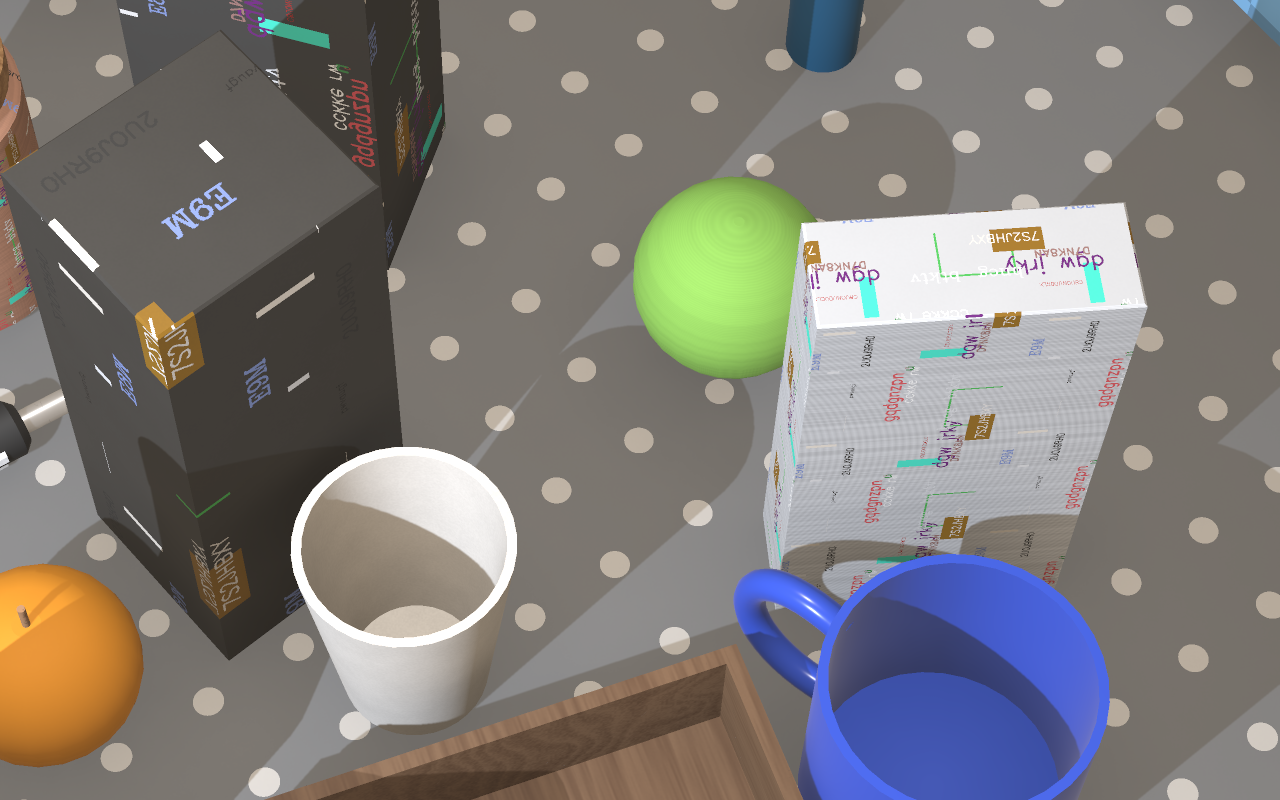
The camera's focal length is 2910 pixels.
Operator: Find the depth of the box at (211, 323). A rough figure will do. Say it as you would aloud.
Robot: Seventy-seven centimetres
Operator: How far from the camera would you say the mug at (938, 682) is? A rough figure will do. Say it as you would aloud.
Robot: Ninety-two centimetres
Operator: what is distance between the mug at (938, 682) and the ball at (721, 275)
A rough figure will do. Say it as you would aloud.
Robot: Fifteen centimetres
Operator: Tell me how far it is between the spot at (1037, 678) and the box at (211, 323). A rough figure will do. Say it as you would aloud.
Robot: Twenty-nine centimetres
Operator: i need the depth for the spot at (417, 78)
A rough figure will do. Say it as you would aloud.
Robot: Ninety-seven centimetres
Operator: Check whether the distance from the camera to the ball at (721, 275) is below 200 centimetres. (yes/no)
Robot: Yes
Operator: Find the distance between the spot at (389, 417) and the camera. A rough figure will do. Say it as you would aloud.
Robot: Eighty-nine centimetres
